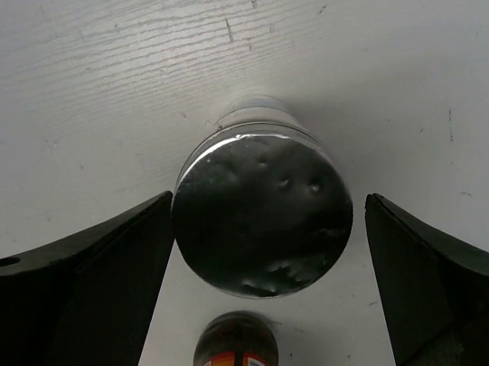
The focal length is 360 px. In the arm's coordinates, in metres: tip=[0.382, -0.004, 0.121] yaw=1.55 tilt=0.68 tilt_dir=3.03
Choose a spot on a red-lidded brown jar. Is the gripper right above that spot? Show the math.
Red-lidded brown jar: at (236, 343)
Spot straight below the gripper: (270, 200)
Offset right in the picture ≈ -0.023 m
Offset up in the picture ≈ -0.135 m
Picture right, in the arm's axes = (cos(yaw), sin(yaw)) = (cos(1.55), sin(1.55)) = (0.021, 1.000)
Picture up, in the arm's axes = (-sin(yaw), cos(yaw)) = (-1.000, 0.021)
Move = offset right · picture right + offset up · picture up = -0.023 · (0.021, 1.000) + (-0.135) · (-1.000, 0.021) = (0.135, -0.026) m
Target = tip + move = (0.382, -0.004) + (0.135, -0.026) = (0.517, -0.030) m
Distance to move = √(0.135² + (-0.026)²) = 0.137 m
Lined up (within 0.02 m)? 0.137 ≥ 0.02, so no
